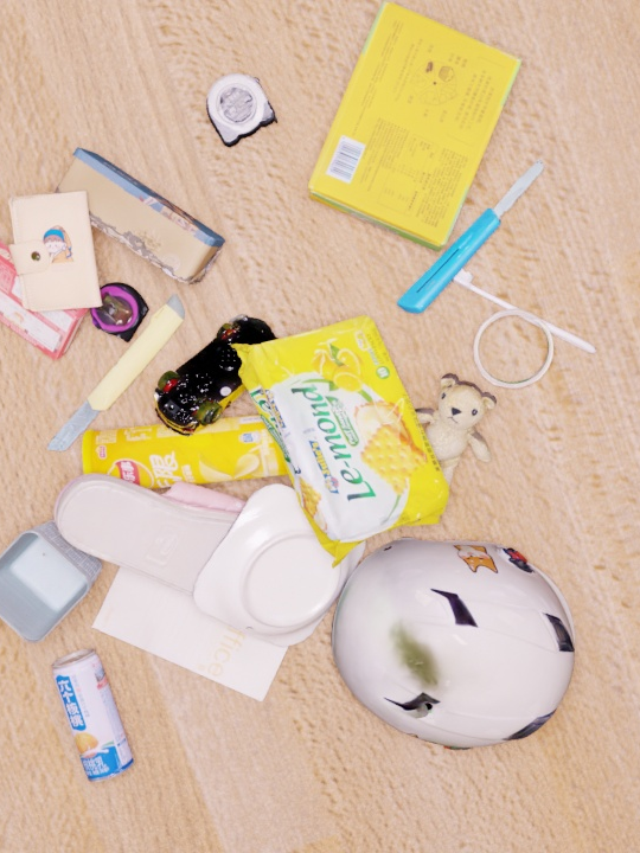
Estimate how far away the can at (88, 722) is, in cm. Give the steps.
Edge pixels: (72, 652), (113, 775)
Actual span ~ 14.1 cm
Span in pixels = sqrt((113 - 72)**2 + (775 - 652)**2) = 130 px
Focal length ~ 1090 px
Distance from the camera = focal length * actual span / span in pixels = 1090 * 14.1 / 130 = 118.2 cm
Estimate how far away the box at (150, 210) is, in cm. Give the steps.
Edge pixels: (67, 171), (210, 265)
Actual span ~ 17.8 cm
Span in pixels = sqrt((210 - 67)**2 + (265 - 171)**2) = 171 px
Distance from the camera = focal length * actual span / span in pixels = 1090 * 17.8 / 171 = 113.5 cm
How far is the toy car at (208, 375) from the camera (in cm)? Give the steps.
Edge pixels: (161, 421), (272, 329)
Actual span ~ 15.1 cm
Span in pixels = sqrt((272 - 161)**2 + (421 - 329)**2) = 144 px
Distance from the camera = focal length * actual span / span in pixels = 1090 * 15.1 / 144 = 114.3 cm
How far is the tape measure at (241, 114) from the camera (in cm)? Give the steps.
Edge pixels: (221, 77), (254, 132)
Actual span ~ 6.8 cm
Span in pixels = sqrt((254 - 221)**2 + (132 - 77)**2) = 64 px
Distance from the camera = focal length * actual span / span in pixels = 1090 * 6.8 / 64 = 115.8 cm
